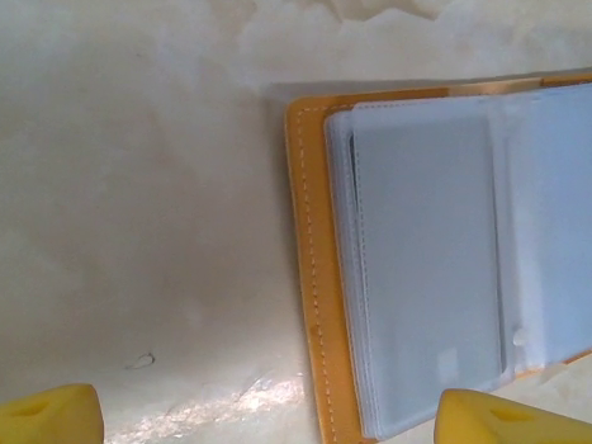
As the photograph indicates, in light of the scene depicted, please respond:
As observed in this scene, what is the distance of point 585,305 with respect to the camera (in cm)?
18.5

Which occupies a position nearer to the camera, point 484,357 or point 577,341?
point 484,357

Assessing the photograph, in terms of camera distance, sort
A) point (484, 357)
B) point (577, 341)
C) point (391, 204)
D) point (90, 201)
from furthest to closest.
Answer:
point (577, 341) > point (484, 357) > point (391, 204) > point (90, 201)

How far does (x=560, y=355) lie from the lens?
0.595 feet

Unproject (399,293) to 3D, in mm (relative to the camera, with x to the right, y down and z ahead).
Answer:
(30, 21, 146)

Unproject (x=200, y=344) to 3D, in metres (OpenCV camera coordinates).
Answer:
(-0.025, 0.033, 0.131)

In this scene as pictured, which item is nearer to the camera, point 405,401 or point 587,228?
point 405,401

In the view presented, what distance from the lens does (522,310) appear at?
16.9 cm

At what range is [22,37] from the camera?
0.359 feet

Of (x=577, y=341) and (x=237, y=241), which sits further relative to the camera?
(x=577, y=341)

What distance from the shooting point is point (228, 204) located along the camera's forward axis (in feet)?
0.437

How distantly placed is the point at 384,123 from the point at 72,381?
0.104 m

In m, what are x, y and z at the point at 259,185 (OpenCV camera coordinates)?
(-0.010, -0.010, 0.137)

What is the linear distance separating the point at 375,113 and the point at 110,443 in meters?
0.110

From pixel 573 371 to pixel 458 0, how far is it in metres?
0.145

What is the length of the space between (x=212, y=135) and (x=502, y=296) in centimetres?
10.6

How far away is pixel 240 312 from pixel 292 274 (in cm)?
1.8

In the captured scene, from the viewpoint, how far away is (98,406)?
9.1cm

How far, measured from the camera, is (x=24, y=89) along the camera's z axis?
11.0cm

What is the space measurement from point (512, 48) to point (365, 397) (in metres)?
0.127

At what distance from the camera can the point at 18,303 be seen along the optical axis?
0.365ft

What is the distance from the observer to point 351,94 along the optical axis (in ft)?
0.478

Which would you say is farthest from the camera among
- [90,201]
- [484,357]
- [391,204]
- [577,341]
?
[577,341]
